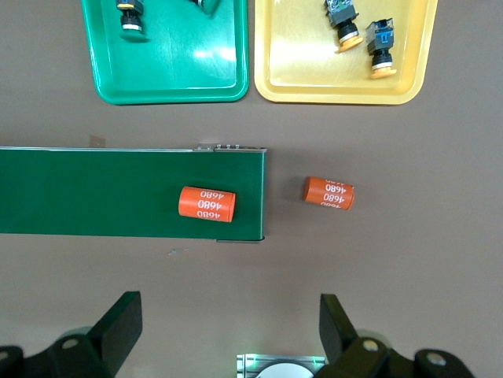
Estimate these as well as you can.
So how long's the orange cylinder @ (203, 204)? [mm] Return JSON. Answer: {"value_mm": 85}
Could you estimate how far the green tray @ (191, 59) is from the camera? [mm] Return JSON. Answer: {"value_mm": 499}
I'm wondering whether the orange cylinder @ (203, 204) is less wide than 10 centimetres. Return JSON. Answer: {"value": true}
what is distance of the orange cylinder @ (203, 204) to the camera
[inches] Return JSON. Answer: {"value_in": 18.6}
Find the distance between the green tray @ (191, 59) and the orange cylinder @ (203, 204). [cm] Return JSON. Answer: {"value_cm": 24.0}
